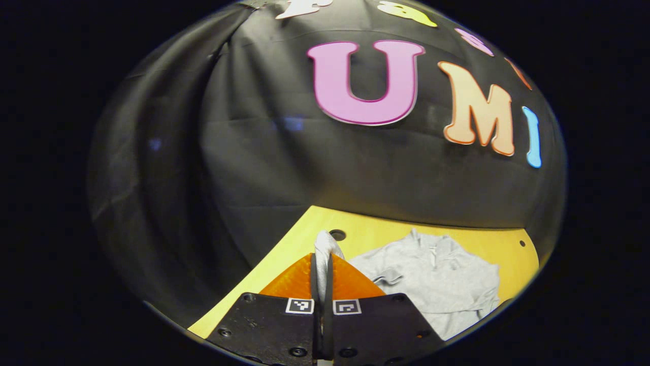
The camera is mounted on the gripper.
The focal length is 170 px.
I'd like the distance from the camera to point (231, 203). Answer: 22 inches
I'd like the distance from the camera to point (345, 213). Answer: 21 inches
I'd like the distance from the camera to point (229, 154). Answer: 19 inches
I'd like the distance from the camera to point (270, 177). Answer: 20 inches
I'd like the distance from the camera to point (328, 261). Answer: 5 inches
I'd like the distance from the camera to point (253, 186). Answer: 21 inches
